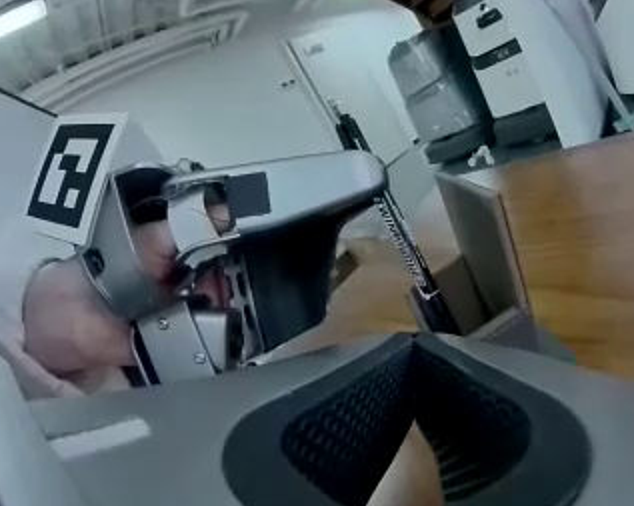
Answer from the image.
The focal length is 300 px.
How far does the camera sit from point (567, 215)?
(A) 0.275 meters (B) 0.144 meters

A

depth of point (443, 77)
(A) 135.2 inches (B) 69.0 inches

B

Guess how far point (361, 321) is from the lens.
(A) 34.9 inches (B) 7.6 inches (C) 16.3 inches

C

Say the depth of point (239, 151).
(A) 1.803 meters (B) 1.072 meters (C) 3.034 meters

C

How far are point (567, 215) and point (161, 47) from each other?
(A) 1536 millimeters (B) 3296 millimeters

B

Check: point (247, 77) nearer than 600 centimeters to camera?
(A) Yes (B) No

A

